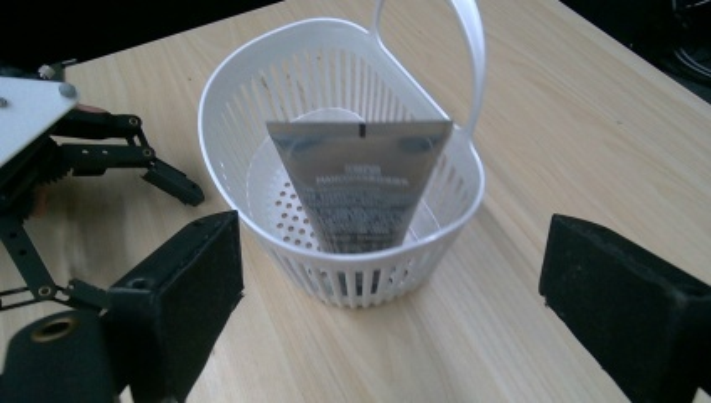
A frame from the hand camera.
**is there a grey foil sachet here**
yes

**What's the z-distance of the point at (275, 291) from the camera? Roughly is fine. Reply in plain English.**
By my estimate, the point at (275, 291) is 241 millimeters from the camera.

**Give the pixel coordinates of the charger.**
I can't spot any charger.

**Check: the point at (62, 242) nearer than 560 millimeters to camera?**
yes

